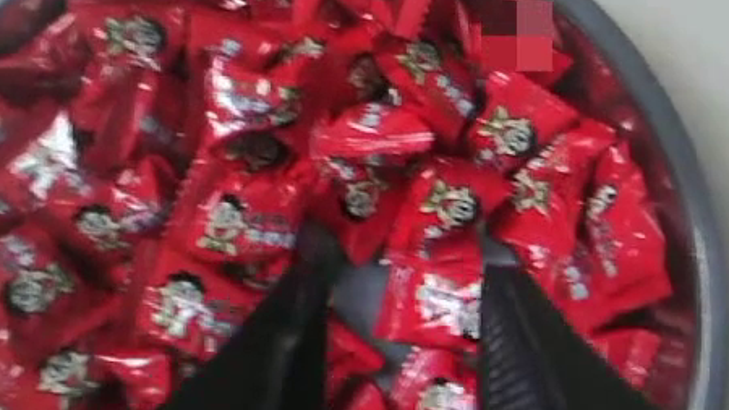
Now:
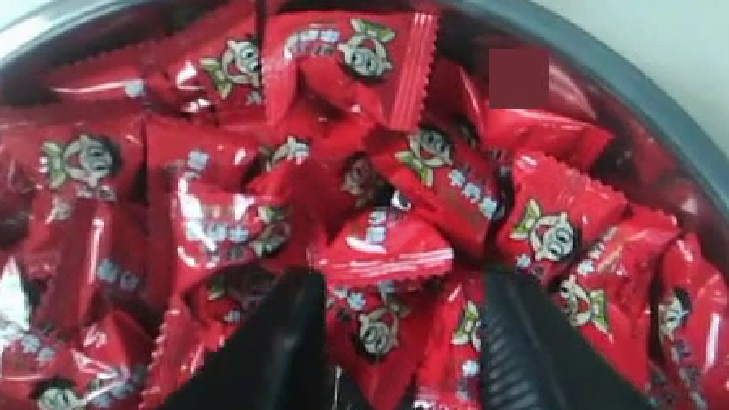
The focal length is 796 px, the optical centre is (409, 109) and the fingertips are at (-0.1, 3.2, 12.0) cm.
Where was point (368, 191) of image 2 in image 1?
[368, 86]
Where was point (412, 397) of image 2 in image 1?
[381, 256]
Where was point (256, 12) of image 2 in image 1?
out of view
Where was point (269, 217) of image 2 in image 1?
[287, 96]
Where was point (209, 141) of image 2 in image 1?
[242, 33]
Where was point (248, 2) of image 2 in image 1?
out of view
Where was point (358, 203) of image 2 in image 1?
[359, 94]
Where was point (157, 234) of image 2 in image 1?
[192, 100]
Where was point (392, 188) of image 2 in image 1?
[389, 84]
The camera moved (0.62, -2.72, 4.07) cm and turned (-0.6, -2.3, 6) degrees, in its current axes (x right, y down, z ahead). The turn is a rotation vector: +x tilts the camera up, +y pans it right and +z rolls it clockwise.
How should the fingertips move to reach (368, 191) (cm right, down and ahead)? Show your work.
In image 1: (368, 86)
Lens distortion: small
With the camera's turn undone = (368, 86) rotated by (0.6, 2.3, -6) degrees = (397, 80)
Disparity in y = 80 - 191 = -111 px
Pixels from centre = 80 - 109 = -29 px
Depth = (focal length * move down - pixels from centre * move ahead) / disparity = (796 * (-2.72) - (-29) * 4.07) / (-111) = (-2165.12 - (-118.03)) / (-111) = -2047.09 / (-111) = 18.4 cm
Right of the camera = (x - centre x) * depth / focal length = (368 - 409) * 18.4 / 796 = -0.9 cm
Down from the camera = (y - centre y) * depth / focal length = (191 - 109) * 18.4 / 796 = 1.9 cm
From the fingertips = (right, down, depth) - fingertips = (-0.9, 1.9, 18.4) - (-0.1, 3.2, 12.0) = (-0.8, -1.3, 6.4) cm
Between the fingers? no
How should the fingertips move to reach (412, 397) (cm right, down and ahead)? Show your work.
In image 1: (381, 256)
Lens distortion: small
With the camera's turn undone = (381, 256) rotated by (0.6, 2.3, -6) degrees = (428, 248)
Disparity in y = 248 - 397 = -149 px
Pixels from centre = 248 - 109 = 139 px
Depth = (focal length * move down - pixels from centre * move ahead) / disparity = (796 * (-2.72) - 139 * 4.07) / (-149) = (-2165.12 - 565.73) / (-149) = -2730.85 / (-149) = 18.3 cm
Right of the camera = (x - centre x) * depth / focal length = (412 - 409) * 18.3 / 796 = 0.1 cm
Down from the camera = (y - centre y) * depth / focal length = (397 - 109) * 18.3 / 796 = 6.6 cm
From the fingertips = (right, down, depth) - fingertips = (0.1, 6.6, 18.3) - (-0.1, 3.2, 12.0) = (0.2, 3.4, 6.3) cm
Between the fingers? no
